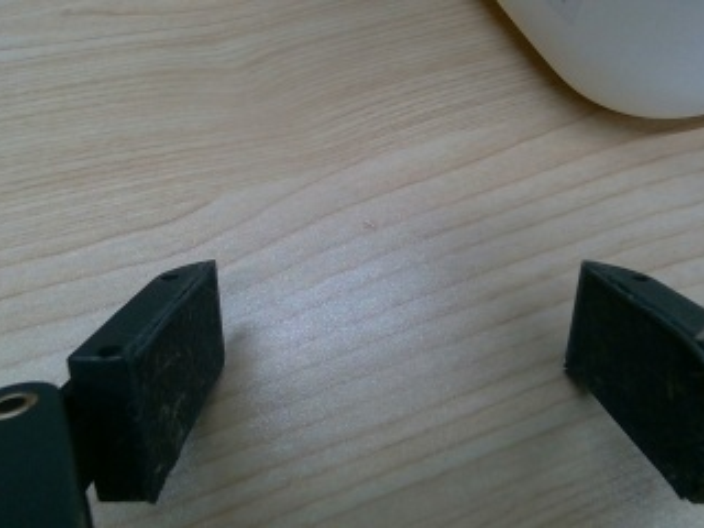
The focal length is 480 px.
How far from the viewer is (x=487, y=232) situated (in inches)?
5.94

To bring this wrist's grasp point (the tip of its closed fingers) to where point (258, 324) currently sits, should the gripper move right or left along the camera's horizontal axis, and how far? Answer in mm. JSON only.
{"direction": "left", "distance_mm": 35}

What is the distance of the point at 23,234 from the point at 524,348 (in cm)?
15.3

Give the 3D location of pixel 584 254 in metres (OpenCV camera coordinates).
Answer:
(0.072, -0.003, 0.149)

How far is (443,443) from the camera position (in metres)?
0.12

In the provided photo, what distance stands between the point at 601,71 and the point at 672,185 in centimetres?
4.5

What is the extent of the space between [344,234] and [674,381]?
9.6 centimetres

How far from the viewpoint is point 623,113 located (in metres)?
0.16

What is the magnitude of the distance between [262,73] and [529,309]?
0.12 metres

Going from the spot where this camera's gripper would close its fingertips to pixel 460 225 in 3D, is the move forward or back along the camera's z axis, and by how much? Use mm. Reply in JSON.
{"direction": "forward", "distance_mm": 38}

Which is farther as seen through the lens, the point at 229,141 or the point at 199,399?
the point at 229,141

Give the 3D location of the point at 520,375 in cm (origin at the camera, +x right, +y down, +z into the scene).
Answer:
(4.7, 3.1, 13.3)

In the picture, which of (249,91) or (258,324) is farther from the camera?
(249,91)

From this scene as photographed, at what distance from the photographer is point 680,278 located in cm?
14.8

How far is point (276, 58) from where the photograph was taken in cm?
17.6

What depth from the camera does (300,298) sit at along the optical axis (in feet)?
0.46

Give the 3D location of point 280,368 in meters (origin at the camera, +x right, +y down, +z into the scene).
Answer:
(-0.020, 0.029, 0.131)

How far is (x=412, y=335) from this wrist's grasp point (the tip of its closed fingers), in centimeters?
2.7

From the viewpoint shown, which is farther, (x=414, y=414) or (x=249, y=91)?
(x=249, y=91)

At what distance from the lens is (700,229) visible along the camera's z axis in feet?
0.51

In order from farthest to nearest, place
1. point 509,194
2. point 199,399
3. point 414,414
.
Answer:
point 509,194
point 414,414
point 199,399

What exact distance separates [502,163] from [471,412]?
83 mm

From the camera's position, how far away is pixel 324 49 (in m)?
0.18

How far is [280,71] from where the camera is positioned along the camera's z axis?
17.4 cm

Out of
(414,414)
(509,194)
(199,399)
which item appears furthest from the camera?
(509,194)

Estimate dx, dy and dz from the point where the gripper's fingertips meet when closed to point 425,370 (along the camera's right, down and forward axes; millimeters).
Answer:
(12, 22, 19)
